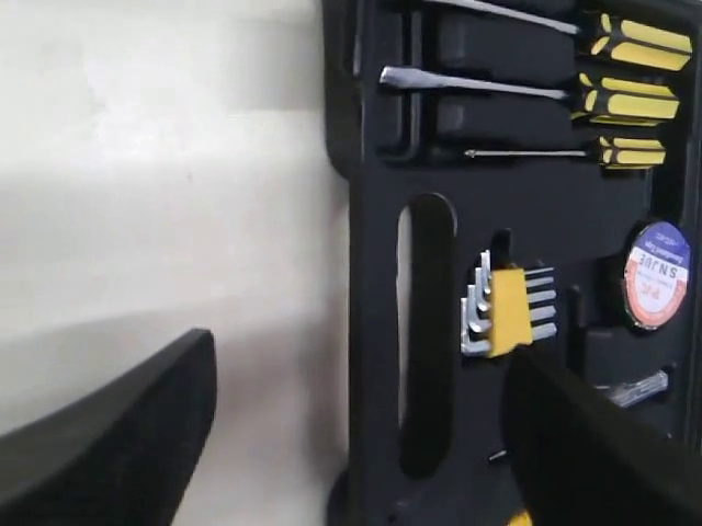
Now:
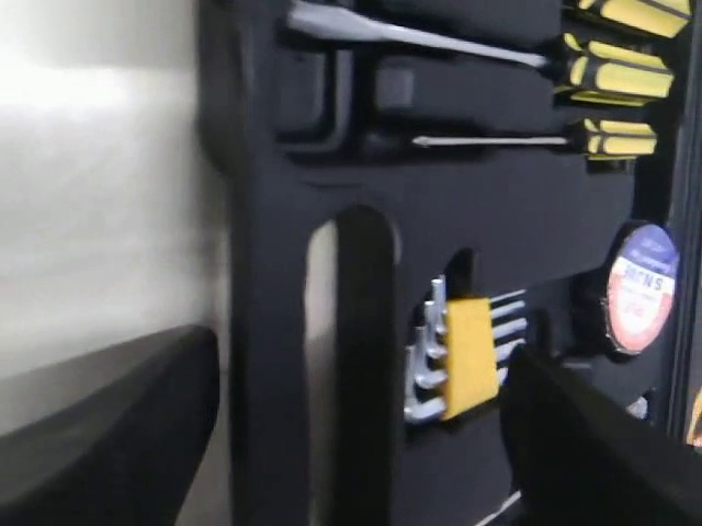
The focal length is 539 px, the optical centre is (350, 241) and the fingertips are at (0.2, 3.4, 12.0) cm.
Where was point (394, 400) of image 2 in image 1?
[453, 336]
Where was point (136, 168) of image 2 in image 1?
[287, 174]
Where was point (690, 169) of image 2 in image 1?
[699, 177]
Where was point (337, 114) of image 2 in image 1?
[411, 136]
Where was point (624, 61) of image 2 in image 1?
[632, 92]
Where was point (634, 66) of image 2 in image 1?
[641, 95]
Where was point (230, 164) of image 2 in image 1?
[347, 169]
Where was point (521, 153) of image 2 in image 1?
[545, 162]
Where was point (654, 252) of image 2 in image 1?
[667, 245]
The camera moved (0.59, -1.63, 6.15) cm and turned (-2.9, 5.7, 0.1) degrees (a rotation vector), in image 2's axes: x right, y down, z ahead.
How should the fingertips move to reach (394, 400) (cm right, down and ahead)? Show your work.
Match in image 1: (453, 336)
Lens distortion: small
With the camera's turn undone = (453, 336) rotated by (2.9, -5.7, -0.1) degrees = (398, 307)
Parallax in y = 307 - 400 = -93 px
Pixels from centre = 307 - 241 = 66 px
Depth = (focal length · move down - pixels from centre · move ahead) / parallax = (539 · (-1.63) - 66 · 6.15) / (-93) = (-878.57 - 405.9) / (-93) = -1284.47 / (-93) = 13.8 cm
Right of the camera = (x - centre x) · depth / focal length = (394 - 350) · 13.8 / 539 = 1.1 cm
Down from the camera = (y - centre y) · depth / focal length = (400 - 241) · 13.8 / 539 = 4.1 cm
Offset = (right, down, depth) - fingertips = (1.1, 4.1, 13.8) - (0.2, 3.4, 12.0) = (0.9, 0.7, 1.8) cm
Between the fingers? maybe
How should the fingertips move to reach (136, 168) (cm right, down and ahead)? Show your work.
Match in image 1: (287, 174)
Lens distortion: small
With the camera's turn undone = (287, 174) rotated by (2.9, -5.7, -0.1) degrees = (231, 145)
Parallax in x = 231 - 136 = 95 px
Pixels from centre = 231 - 350 = -119 px
Depth = (focal length · move right - pixels from centre · move ahead) / parallax = (539 · 0.59 - (-119) · 6.15) / 95 = (318.01 - (-731.85)) / 95 = 1049.86 / 95 = 11.1 cm
Right of the camera = (x - centre x) · depth / focal length = (136 - 350) · 11.1 / 539 = -4.4 cm
Down from the camera = (y - centre y) · depth / focal length = (168 - 241) · 11.1 / 539 = -1.5 cm
Offset = (right, down, depth) - fingertips = (-4.4, -1.5, 11.1) - (0.2, 3.4, 12.0) = (-4.6, -4.9, -0.9) cm
Between the fingers? no
